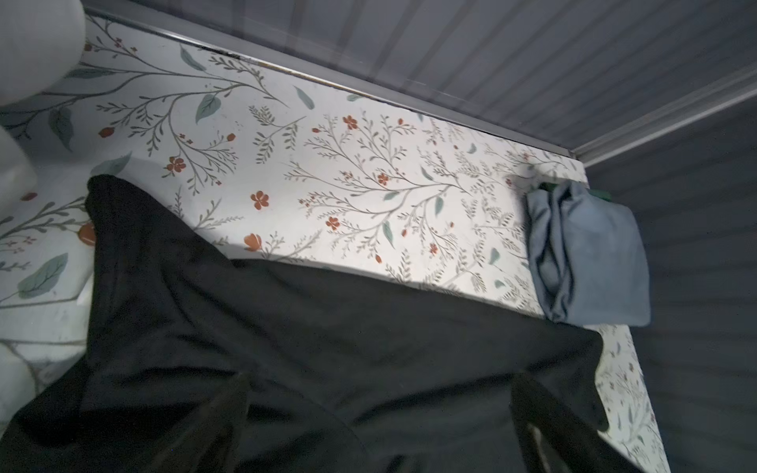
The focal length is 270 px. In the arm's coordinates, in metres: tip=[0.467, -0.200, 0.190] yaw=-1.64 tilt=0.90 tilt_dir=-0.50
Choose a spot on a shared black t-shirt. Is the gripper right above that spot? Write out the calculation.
Shared black t-shirt: at (327, 348)
Where the gripper would land: (288, 358)
Error right in the image ≈ 0.036 m
Error up in the image ≈ 0.006 m
Image right, in the arm's axes = (cos(yaw), sin(yaw)) = (cos(-1.64), sin(-1.64)) = (-0.069, -0.998)
Image up, in the arm's axes = (-sin(yaw), cos(yaw)) = (0.998, -0.069)
Move = error right * image right + error up * image up = 0.036 * (-0.069, -0.998) + 0.006 * (0.998, -0.069) = (0.004, -0.036) m
New position = tip + move = (0.467, -0.200) + (0.004, -0.036) = (0.471, -0.236) m
Length of the move = sqrt(0.004^2 + (-0.036)^2) = 0.036 m
Lined up (within 0.02 m)? 0.036 >= 0.02, so no
